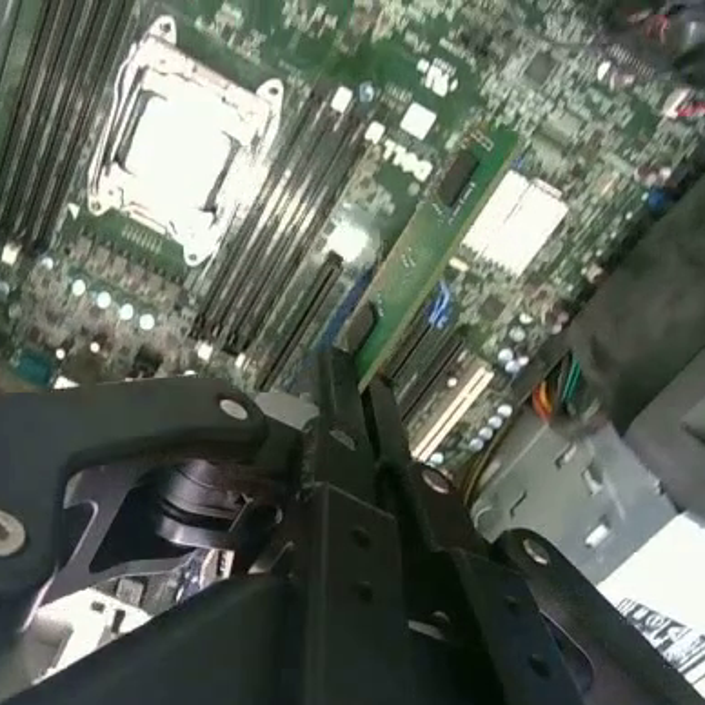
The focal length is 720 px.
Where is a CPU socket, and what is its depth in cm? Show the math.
Position in the image: (188, 135)
Edge pixels: (113, 105), (258, 183)
Size in the image = √((258 − 113)² + (183 − 105)²) = 165 px
Actual size ≈ 7.9 cm
Depth = focal length × actual size / size in the image = 720 × 7.9 / 165 = 34.5 cm
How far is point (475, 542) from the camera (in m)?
0.120
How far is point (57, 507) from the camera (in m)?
0.081
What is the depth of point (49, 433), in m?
0.090
